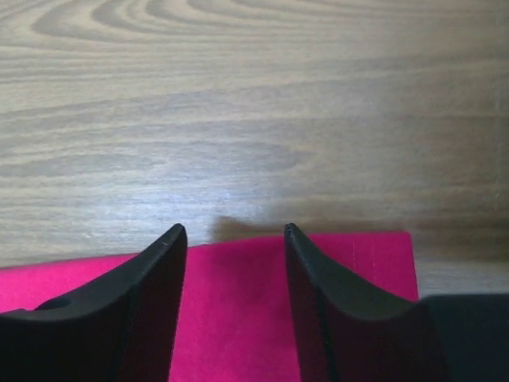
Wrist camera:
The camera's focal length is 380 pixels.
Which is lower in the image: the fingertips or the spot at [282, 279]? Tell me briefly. In the image, the spot at [282, 279] appears lower than the fingertips.
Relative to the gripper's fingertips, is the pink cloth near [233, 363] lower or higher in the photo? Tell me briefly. The pink cloth near [233, 363] is lower in the photo.
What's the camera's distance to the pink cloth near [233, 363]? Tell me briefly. I'd say 0.164 metres.
